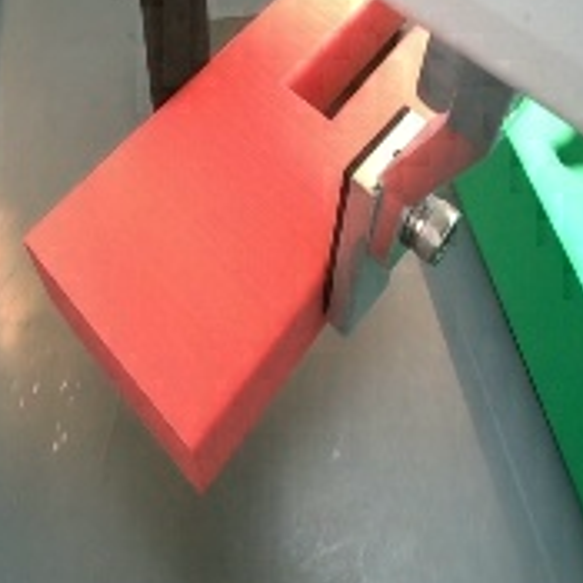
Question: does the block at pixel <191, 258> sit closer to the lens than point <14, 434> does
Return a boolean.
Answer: true

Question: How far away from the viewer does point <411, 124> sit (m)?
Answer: around 0.123 m

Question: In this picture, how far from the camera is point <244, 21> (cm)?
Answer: around 35.2 cm

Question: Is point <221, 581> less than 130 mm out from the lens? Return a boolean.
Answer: false

